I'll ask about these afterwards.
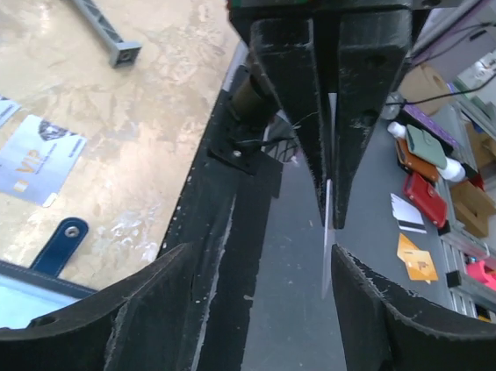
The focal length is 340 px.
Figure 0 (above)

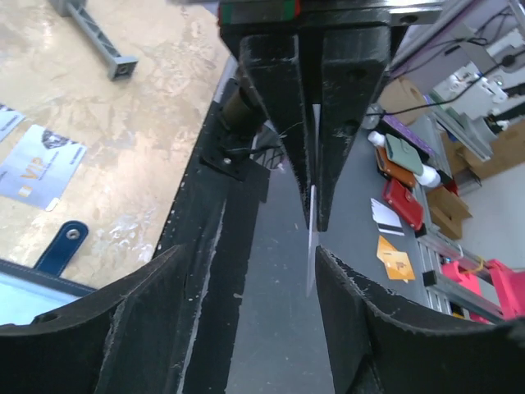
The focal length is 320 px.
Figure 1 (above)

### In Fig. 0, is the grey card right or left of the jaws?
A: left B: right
A

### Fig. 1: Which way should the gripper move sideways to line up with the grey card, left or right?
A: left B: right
A

